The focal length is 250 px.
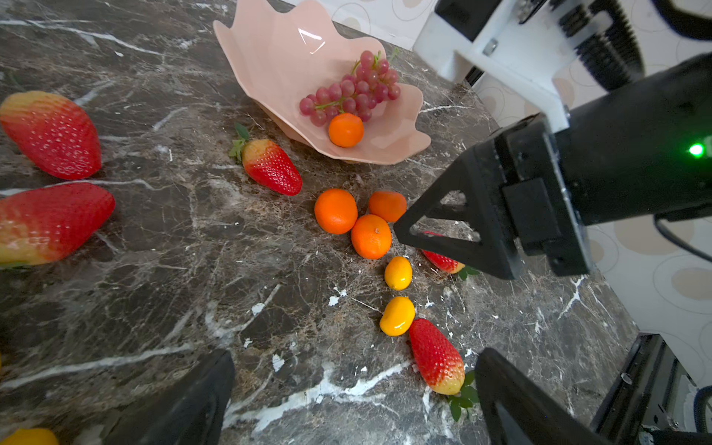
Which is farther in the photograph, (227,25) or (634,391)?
(634,391)

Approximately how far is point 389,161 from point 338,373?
0.197 metres

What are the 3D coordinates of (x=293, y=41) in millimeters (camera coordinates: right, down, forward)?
(-78, -220, 325)

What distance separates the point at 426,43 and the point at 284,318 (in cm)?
20.0

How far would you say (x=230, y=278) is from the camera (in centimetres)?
19.3

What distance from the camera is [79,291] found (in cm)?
15.1

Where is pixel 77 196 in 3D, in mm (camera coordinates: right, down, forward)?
(-170, -15, 153)

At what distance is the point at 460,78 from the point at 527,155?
0.067m

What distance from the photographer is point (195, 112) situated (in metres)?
0.248

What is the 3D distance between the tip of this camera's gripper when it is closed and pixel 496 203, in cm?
9.6

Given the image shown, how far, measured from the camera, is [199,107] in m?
0.253

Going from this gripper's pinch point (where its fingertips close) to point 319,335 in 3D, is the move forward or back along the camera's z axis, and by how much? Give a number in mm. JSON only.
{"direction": "forward", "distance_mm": 110}

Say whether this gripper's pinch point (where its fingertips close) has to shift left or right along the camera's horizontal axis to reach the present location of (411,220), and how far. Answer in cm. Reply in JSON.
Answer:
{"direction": "right", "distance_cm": 4.1}

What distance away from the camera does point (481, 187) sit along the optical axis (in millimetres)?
123

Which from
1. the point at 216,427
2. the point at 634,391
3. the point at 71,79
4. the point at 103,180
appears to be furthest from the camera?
the point at 634,391

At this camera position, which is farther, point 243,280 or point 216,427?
point 243,280

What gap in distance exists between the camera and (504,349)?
0.956 ft

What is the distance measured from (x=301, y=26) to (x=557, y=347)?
1.743 ft

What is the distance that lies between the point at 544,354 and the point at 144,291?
433 mm

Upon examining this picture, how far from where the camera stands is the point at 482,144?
119 mm

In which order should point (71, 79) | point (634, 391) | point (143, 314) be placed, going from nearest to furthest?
point (143, 314)
point (71, 79)
point (634, 391)

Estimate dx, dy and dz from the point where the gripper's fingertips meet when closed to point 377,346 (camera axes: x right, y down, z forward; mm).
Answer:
(23, 53, 129)

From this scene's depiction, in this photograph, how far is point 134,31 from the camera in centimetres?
26.0

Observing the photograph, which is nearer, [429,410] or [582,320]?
[429,410]

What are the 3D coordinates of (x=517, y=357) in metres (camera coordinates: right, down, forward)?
(0.196, 0.150, 0.296)

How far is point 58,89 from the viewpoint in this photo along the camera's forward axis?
0.200 m

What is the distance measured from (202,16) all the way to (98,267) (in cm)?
31.9
